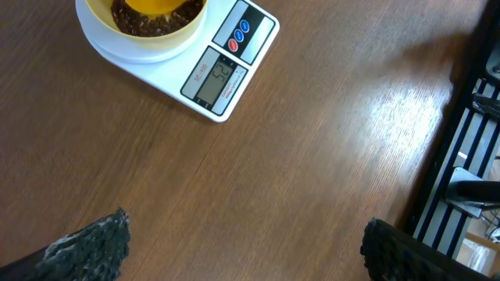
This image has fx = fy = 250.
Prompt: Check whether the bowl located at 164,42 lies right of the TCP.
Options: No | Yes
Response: No

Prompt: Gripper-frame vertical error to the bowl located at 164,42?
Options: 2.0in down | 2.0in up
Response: 2.0in up

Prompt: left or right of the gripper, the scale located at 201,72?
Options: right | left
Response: left

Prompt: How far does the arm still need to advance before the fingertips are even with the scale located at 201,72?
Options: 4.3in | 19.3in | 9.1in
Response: 9.1in

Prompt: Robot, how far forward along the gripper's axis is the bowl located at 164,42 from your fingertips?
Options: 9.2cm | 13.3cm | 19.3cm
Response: 19.3cm

